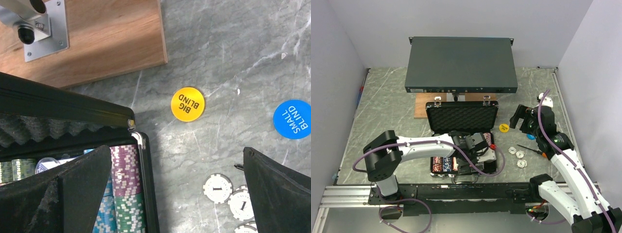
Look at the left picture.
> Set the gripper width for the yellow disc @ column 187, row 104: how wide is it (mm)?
50 millimetres or so.
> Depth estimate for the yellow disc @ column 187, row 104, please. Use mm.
Approximately 323 millimetres.
